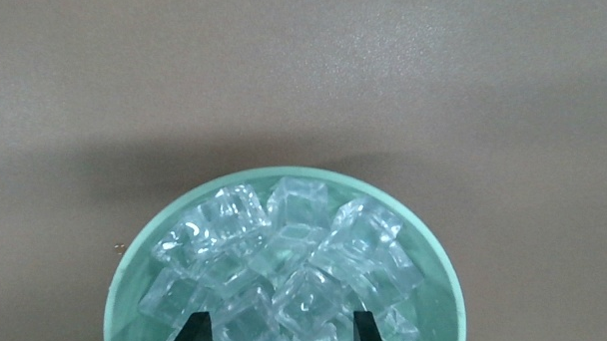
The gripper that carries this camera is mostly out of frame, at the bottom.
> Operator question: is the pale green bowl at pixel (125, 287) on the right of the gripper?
No
